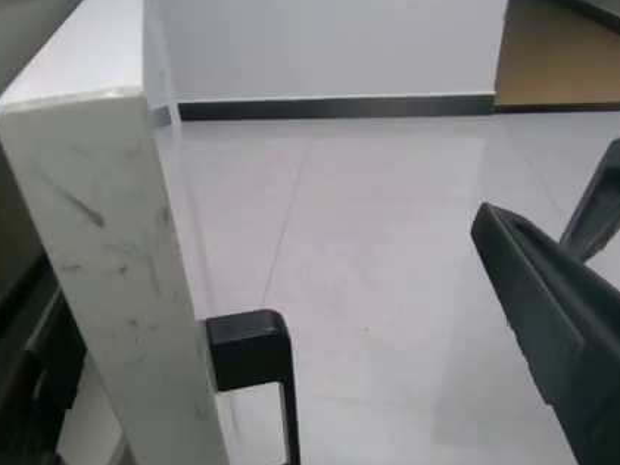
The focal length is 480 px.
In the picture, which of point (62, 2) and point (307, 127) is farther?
point (307, 127)

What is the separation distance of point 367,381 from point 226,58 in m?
1.264

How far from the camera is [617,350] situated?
0.073 metres

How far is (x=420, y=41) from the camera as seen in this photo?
174.7 cm

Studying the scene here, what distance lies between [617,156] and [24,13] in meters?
0.314

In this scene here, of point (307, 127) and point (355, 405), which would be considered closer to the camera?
point (355, 405)

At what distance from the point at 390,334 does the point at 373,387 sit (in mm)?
124

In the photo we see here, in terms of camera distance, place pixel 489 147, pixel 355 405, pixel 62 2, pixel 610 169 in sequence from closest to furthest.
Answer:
pixel 610 169, pixel 62 2, pixel 355 405, pixel 489 147

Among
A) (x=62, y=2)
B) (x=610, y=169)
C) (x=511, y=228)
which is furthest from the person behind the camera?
(x=62, y=2)

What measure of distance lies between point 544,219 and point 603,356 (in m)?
1.351

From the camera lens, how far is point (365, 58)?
1717mm

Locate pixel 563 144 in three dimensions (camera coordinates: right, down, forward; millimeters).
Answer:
(825, -287, 1664)

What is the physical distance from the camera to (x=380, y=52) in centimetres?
171.9

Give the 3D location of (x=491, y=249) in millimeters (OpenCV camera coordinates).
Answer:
(39, 4, 110)

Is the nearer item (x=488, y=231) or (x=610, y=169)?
(x=488, y=231)

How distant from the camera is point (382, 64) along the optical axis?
1.746m

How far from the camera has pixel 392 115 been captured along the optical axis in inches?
72.60

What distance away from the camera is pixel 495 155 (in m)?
1.635

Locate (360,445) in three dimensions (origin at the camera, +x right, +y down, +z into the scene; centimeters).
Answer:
(7.8, 33.6, 76.0)

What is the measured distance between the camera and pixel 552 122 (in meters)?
1.781

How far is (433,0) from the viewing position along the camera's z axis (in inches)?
66.56

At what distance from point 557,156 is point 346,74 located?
0.731 meters
